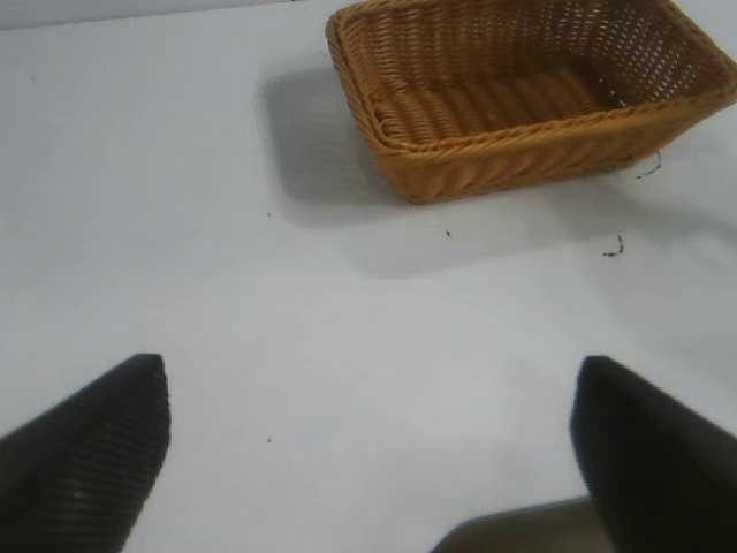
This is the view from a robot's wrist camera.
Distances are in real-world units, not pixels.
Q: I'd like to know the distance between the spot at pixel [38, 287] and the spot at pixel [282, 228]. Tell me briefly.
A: I'd say 17.1 centimetres.
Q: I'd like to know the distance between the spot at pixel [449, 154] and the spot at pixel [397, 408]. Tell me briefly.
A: I'd say 16.1 centimetres.
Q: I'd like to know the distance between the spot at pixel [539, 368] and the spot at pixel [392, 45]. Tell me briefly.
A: I'd say 29.2 centimetres.
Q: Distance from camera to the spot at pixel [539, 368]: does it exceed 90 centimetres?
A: No
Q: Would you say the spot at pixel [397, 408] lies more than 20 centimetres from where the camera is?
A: Yes
